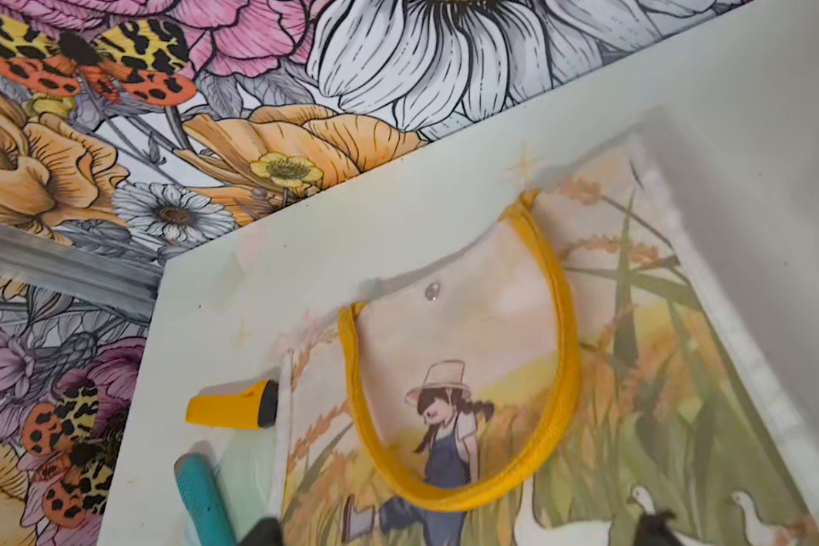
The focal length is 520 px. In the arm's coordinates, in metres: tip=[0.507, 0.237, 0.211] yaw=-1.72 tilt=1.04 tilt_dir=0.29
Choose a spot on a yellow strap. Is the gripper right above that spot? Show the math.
Yellow strap: at (435, 498)
Where the gripper would land: (684, 519)
Offset right in the image ≈ -0.118 m
Offset up in the image ≈ 0.006 m
Image right, in the arm's axes = (cos(yaw), sin(yaw)) = (cos(-1.72), sin(-1.72)) = (-0.149, -0.989)
Image up, in the arm's axes = (-sin(yaw), cos(yaw)) = (0.989, -0.149)
Move = offset right · image right + offset up · image up = -0.118 · (-0.149, -0.989) + 0.006 · (0.989, -0.149) = (0.024, 0.116) m
New position = tip + move = (0.507, 0.237) + (0.024, 0.116) = (0.531, 0.353) m
Distance to move = √(0.024² + 0.116²) = 0.118 m
Lined up (within 0.02 m)? 0.118 ≥ 0.02, so no
